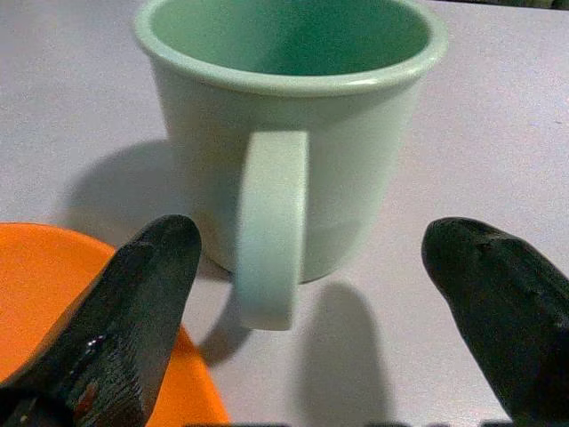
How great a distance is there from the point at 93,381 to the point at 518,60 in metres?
0.34

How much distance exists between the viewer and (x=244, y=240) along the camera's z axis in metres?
0.07

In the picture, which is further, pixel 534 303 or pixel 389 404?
pixel 389 404

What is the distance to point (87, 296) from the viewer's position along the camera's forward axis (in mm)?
63

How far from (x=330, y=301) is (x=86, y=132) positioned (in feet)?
0.52

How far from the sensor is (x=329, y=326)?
0.413ft

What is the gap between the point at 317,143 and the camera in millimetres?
88

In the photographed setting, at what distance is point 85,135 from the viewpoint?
0.634 feet

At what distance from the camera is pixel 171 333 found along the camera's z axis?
0.262 ft

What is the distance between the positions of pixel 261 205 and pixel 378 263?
0.281 ft

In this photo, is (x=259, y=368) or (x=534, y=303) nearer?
(x=534, y=303)

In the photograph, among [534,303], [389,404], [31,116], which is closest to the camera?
[534,303]

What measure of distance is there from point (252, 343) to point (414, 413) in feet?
0.18

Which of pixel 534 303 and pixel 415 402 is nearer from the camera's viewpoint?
pixel 534 303

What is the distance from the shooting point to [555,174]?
0.19 m

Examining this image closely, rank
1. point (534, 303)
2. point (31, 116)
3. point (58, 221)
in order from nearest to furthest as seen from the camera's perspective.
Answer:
point (534, 303)
point (58, 221)
point (31, 116)

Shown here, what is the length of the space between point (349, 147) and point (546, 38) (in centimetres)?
32.1

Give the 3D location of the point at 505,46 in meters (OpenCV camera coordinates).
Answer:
(0.177, -0.132, 0.293)

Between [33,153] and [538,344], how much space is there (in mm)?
215

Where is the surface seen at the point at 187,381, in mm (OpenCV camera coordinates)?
(-28, 48, 100)

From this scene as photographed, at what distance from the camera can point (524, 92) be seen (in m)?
0.24

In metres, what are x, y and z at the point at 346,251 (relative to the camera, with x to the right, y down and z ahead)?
(0.022, 0.016, 0.136)

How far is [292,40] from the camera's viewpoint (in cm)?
14.1
